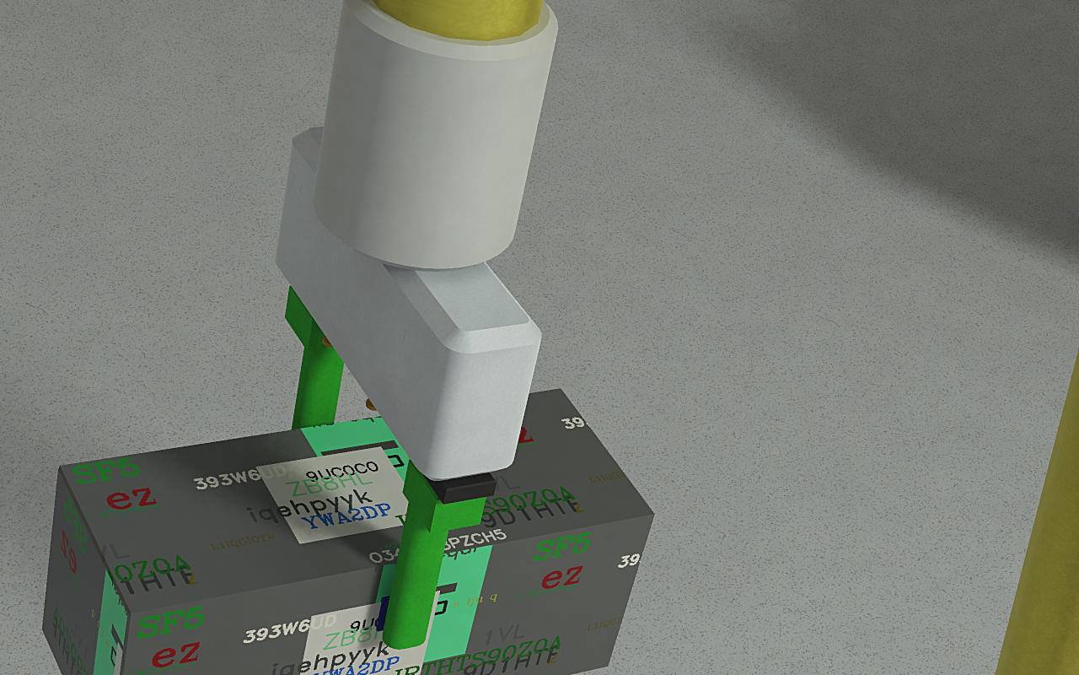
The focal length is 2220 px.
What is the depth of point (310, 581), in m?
0.688
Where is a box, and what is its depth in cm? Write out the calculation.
Location: (325, 553)
Endpoints: (51, 531), (648, 531)
Size in the image = 648 - 51 = 597 px
Physical size ~ 19.7 cm
Depth = focal length * physical size / size in the image = 2220 * 19.7 / 597 = 73.3 cm
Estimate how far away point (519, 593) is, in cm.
74.0
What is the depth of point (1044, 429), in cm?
145.5
